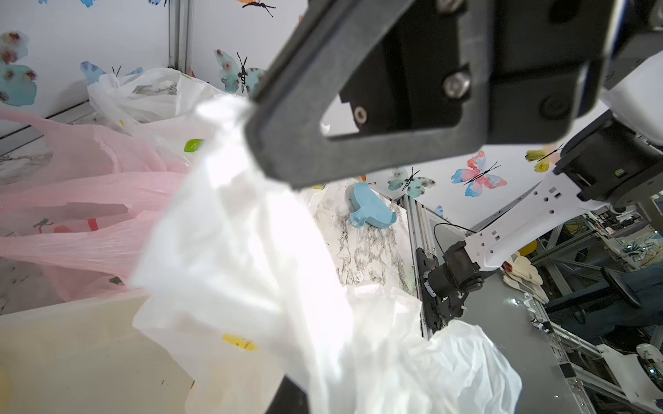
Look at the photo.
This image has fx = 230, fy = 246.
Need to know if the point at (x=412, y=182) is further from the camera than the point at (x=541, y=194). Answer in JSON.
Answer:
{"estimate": true}
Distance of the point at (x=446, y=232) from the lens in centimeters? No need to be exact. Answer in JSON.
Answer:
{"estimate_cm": 78}
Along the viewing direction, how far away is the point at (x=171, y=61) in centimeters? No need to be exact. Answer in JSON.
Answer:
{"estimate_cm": 58}
